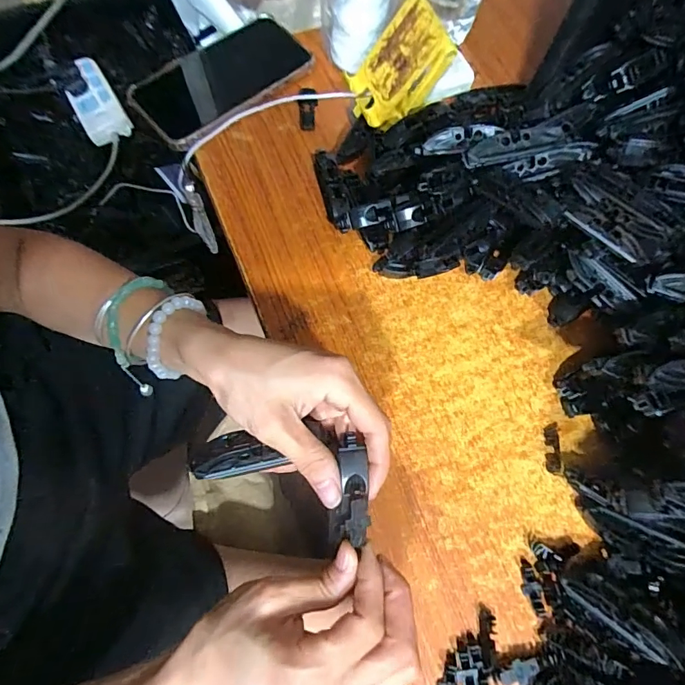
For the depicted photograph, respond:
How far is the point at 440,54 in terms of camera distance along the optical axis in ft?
1.250

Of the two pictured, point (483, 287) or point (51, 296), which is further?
point (483, 287)

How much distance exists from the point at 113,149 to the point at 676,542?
0.944 meters

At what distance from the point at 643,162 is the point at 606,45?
11.6cm

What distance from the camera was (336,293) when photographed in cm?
38.5

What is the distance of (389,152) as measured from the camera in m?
0.396

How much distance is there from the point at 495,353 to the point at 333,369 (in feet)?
0.619

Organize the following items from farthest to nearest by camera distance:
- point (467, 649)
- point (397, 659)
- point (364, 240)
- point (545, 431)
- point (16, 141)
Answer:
point (16, 141) → point (364, 240) → point (545, 431) → point (467, 649) → point (397, 659)

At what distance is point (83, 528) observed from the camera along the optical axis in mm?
404

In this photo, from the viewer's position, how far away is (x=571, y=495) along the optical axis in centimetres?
34.4

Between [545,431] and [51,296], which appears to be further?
[545,431]

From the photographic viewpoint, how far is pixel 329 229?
1.329ft

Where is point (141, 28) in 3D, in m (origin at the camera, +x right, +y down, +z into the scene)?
(-0.411, -0.641, 0.933)

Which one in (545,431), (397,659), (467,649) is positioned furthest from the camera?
(545,431)

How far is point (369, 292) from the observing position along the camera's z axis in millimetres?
387

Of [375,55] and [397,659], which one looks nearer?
[397,659]

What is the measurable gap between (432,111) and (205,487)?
0.471 metres

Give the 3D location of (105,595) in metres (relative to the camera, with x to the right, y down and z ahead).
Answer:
(-0.197, 0.209, 0.378)

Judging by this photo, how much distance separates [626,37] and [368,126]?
21.1 cm

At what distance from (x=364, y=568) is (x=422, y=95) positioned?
0.396 meters

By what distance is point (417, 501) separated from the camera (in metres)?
0.334

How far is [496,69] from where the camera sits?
481mm

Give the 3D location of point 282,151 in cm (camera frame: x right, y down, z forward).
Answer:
(-5.6, -17.8, 42.7)
